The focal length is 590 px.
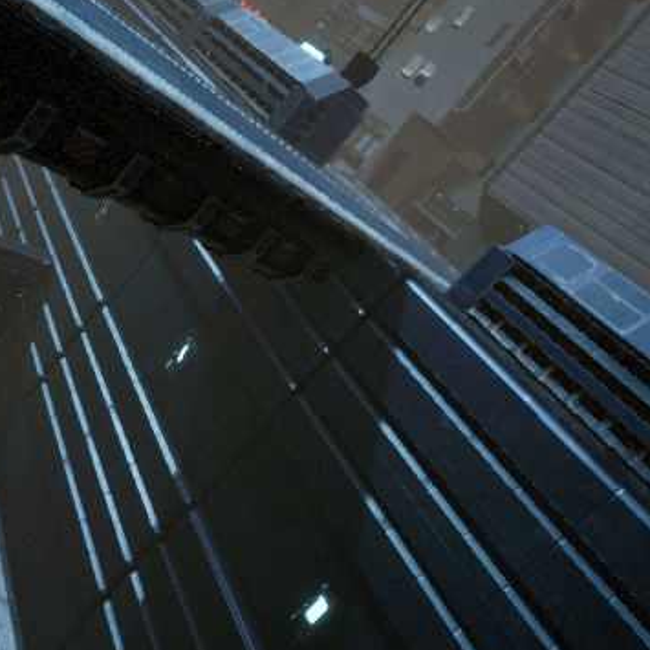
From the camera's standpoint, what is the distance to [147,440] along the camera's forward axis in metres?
12.6

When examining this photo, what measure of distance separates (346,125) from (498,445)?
8.94 meters

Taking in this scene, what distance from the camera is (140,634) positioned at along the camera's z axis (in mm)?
11444

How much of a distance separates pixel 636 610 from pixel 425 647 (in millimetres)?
2666

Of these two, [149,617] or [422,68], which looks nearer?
[149,617]

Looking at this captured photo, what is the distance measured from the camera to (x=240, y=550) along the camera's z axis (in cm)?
1088

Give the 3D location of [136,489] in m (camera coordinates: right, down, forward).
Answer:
(-3.98, 3.36, 12.40)

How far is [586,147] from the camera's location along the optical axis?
20214mm

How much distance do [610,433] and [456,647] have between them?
345cm

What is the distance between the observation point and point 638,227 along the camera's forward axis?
18.9m

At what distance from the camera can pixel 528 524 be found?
825cm

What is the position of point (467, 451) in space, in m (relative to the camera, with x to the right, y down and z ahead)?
(1.98, 1.72, 8.86)

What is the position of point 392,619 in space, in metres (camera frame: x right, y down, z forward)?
(0.89, 4.06, 8.94)

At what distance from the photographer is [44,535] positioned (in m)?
14.1

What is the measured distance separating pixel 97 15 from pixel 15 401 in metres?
12.5

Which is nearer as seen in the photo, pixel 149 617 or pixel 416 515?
pixel 416 515

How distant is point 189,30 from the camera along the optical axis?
16.4 m

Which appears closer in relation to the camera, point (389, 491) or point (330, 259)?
point (389, 491)

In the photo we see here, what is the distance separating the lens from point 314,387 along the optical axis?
10.5 meters

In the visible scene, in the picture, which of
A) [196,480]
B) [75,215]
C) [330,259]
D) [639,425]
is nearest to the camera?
[639,425]

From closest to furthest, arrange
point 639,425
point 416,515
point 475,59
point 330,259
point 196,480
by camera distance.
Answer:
point 639,425 → point 416,515 → point 330,259 → point 196,480 → point 475,59

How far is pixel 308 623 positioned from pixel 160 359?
6.22m

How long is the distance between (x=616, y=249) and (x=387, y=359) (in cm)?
1257
